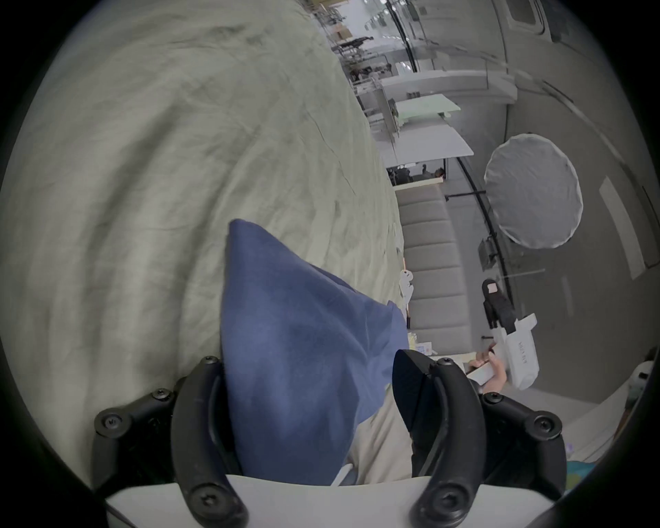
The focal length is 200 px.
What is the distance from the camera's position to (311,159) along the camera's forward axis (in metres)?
0.180

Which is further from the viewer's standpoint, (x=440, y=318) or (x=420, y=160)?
(x=420, y=160)

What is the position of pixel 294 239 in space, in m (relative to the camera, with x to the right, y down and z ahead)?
(-0.026, -0.018, 0.141)

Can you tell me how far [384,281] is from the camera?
1.539 ft

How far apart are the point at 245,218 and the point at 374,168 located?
24.91 inches

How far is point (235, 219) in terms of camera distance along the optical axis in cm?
9.2

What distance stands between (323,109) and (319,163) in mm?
133

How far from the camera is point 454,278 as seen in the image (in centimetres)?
93.2

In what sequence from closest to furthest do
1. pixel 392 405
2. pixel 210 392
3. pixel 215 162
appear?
pixel 210 392 → pixel 215 162 → pixel 392 405

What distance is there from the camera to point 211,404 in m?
0.051

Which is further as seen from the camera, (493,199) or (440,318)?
(493,199)

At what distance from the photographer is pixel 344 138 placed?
1.026 feet

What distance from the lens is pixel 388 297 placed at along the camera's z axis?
0.507 metres

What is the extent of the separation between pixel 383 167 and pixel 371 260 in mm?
795

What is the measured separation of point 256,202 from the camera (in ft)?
0.352

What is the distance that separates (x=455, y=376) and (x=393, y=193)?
125.1 cm

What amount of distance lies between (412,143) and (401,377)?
11.737 ft

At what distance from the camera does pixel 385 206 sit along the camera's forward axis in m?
0.678

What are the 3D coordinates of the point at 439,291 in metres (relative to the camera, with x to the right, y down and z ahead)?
(0.586, 0.144, 0.946)

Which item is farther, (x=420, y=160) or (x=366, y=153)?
(x=420, y=160)

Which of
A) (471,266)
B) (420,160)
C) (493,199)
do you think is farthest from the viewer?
(471,266)

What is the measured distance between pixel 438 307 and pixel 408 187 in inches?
33.10

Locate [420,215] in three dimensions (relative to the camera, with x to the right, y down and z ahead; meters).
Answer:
(0.573, -0.314, 1.141)
